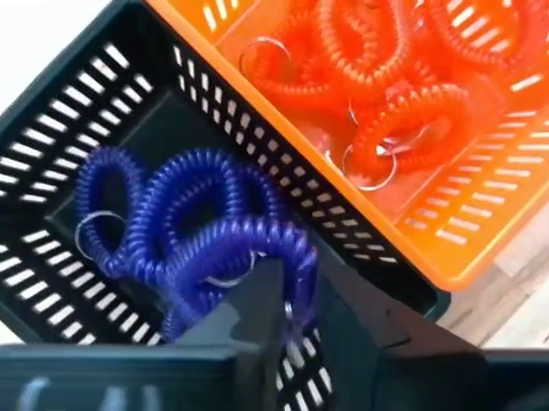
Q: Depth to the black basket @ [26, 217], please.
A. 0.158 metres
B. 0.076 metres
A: A.
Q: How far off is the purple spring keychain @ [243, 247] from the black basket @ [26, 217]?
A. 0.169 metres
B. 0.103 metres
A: B.
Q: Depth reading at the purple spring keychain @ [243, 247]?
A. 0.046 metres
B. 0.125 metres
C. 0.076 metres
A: B.
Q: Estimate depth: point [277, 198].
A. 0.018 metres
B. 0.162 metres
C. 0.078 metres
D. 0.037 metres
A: B.
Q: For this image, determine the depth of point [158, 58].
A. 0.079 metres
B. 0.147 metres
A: B.
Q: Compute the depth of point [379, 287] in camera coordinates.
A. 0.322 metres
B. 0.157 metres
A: B.
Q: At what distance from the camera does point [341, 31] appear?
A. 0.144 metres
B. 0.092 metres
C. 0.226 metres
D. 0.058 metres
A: A.
